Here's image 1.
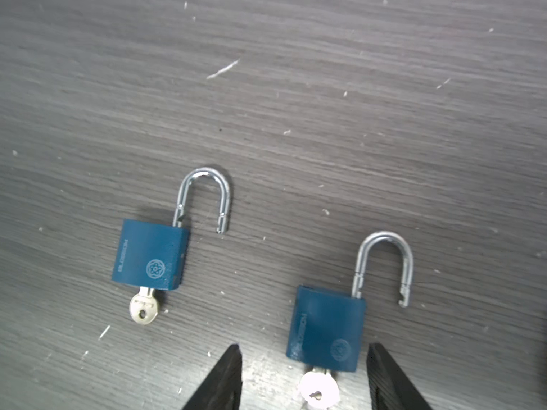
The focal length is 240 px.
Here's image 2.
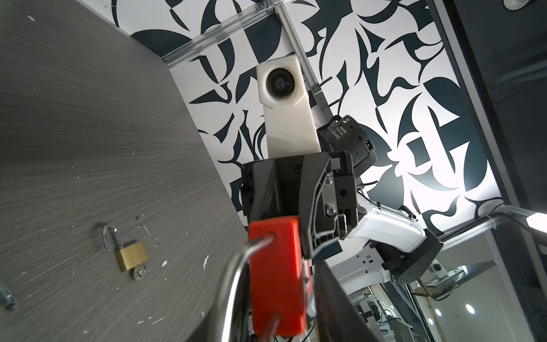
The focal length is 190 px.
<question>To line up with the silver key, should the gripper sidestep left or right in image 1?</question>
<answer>left</answer>
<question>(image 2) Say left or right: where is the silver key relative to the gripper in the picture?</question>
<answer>left</answer>
